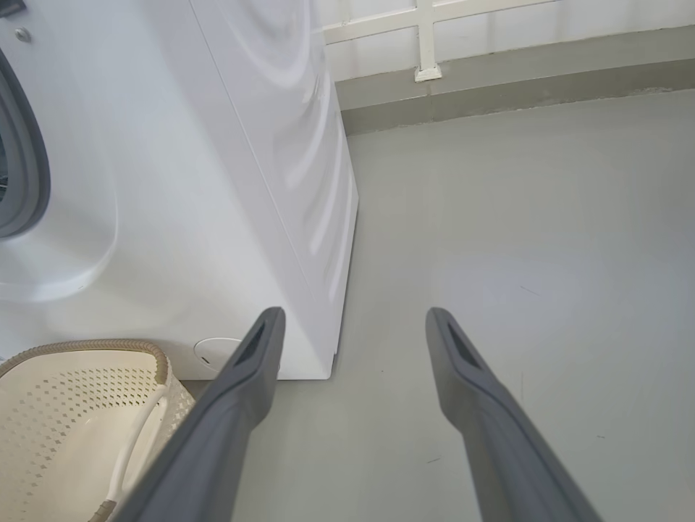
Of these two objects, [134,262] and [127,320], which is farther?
[127,320]

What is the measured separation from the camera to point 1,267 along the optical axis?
1.210 ft

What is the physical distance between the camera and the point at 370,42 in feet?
2.926

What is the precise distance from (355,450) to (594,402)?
10.06 inches

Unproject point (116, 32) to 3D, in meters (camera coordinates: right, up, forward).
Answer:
(-0.124, 0.123, 0.184)

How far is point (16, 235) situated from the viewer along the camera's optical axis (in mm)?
335

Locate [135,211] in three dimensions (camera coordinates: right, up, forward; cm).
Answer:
(-16.4, 3.8, 27.2)

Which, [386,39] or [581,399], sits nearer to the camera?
[581,399]

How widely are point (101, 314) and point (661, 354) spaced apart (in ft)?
2.031

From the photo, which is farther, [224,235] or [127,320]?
[127,320]

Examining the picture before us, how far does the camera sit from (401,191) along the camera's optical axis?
2.377 ft

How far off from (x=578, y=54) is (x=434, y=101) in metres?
0.382

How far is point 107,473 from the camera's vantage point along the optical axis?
437mm

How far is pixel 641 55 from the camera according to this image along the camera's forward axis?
0.784 m

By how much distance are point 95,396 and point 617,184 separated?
88.9 centimetres

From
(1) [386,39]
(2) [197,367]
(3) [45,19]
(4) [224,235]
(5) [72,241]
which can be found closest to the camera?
(3) [45,19]

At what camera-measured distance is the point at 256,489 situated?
379 millimetres

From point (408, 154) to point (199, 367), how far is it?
25.21 inches

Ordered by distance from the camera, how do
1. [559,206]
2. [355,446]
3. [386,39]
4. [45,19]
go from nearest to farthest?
[45,19] < [355,446] < [559,206] < [386,39]

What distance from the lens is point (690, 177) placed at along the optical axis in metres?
0.568

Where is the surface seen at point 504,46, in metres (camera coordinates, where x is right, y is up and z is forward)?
(0.422, 0.569, 0.926)

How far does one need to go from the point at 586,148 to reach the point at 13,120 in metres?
0.859

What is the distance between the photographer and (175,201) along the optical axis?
0.261 metres
